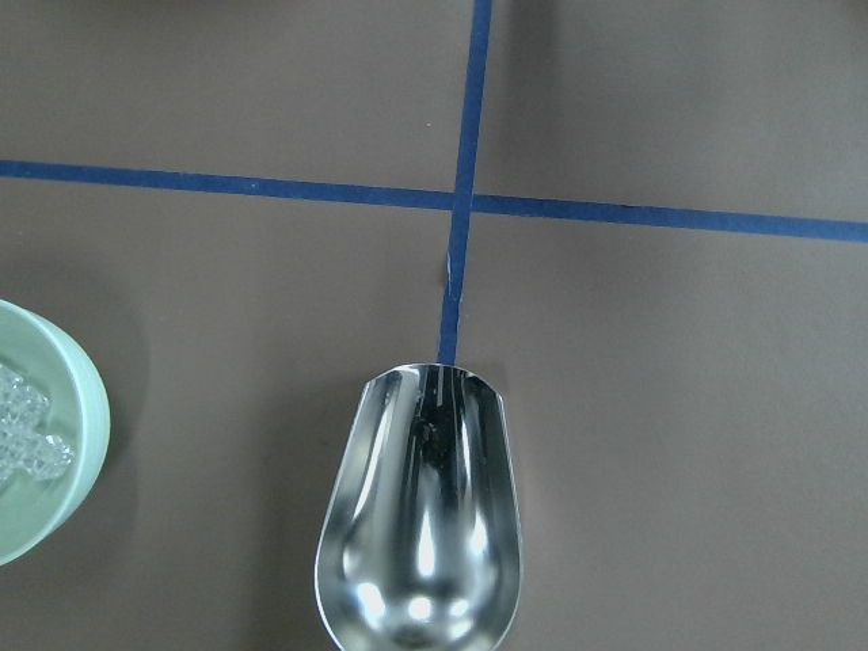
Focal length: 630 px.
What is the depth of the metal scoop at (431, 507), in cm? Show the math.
Real span ~ 9.3 cm
Edge pixels: (328, 507), (516, 507)
Span in the image = 516 - 328 = 188 px
Depth = focal length * real span / span in the image = 630 * 9.3 / 188 = 31.2 cm
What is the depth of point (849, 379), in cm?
31.9
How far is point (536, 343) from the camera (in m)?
0.335
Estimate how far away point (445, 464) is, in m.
0.317
